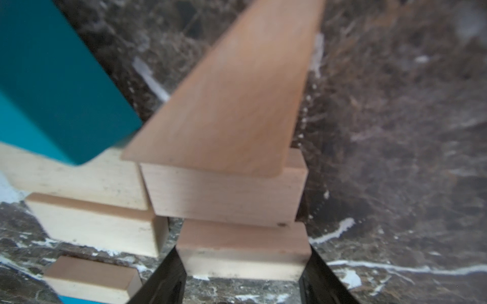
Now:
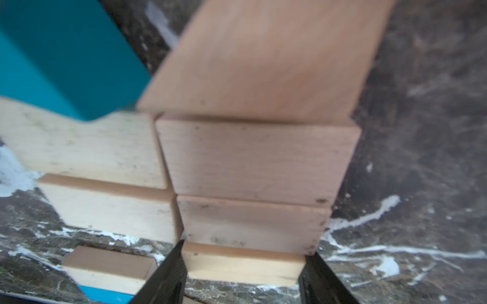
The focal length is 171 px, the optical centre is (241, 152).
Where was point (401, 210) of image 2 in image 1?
[356, 230]
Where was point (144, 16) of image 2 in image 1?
[132, 67]
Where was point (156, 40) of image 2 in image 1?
[142, 85]
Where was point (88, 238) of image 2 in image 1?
[72, 249]
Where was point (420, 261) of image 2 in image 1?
[377, 274]
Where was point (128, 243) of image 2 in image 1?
[111, 254]
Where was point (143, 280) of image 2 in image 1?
[124, 290]
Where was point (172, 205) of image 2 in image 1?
[153, 224]
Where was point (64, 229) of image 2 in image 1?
[47, 239]
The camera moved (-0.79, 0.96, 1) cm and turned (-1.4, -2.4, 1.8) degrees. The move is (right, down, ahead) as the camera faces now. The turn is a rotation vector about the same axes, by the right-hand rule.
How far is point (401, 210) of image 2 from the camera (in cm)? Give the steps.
In image 1: (356, 230)
Lens distortion: small, but non-square pixels can throw off triangulation
Depth by eye ≈ 7.9 cm
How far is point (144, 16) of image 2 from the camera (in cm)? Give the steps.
In image 1: (132, 67)
Lens distortion: small, but non-square pixels can throw off triangulation
Depth by eye ≈ 5.0 cm
